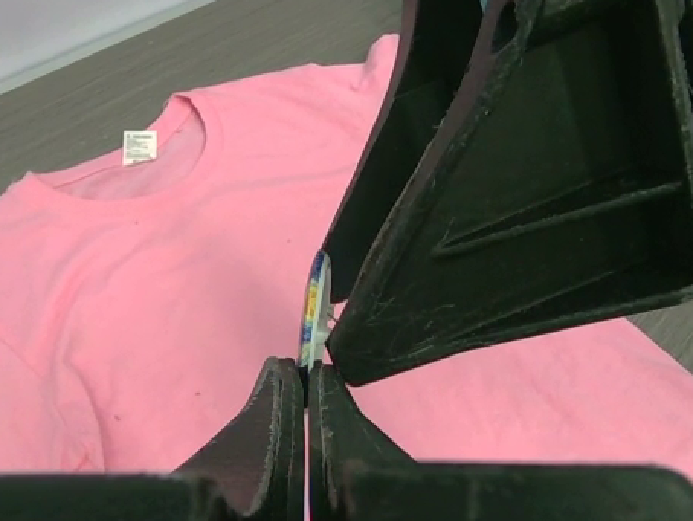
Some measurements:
Prompt: Measure how much further back point (156, 158) is relative to point (666, 262). [centimeters]
Response: Subtracting the depth of point (666, 262) from that of point (156, 158) gives 42.8 centimetres.

Prompt: From the camera, how far is the brooch seen at (316, 298) (centimeters)?
Response: In this image, the depth of the brooch seen at (316, 298) is roughly 14.0 centimetres.

Prompt: Could you work out the distance between point (156, 158) and the brooch seen at (316, 298) (centimeters)?
Response: The 3D distance between point (156, 158) and the brooch seen at (316, 298) comes to 46.5 centimetres.

Prompt: Estimate how far point (434, 281) lies from point (666, 262) in the physical scene. [centimeters]
Response: distance from point (666, 262) to point (434, 281) is roughly 5.0 centimetres

Prompt: Is it the case that point (434, 281) lies farther from the camera than point (684, 352)?
Response: no

Prompt: distance from camera to point (359, 448) (centimeters)?
Response: Point (359, 448) appears at a camera distance of 8.8 centimetres.

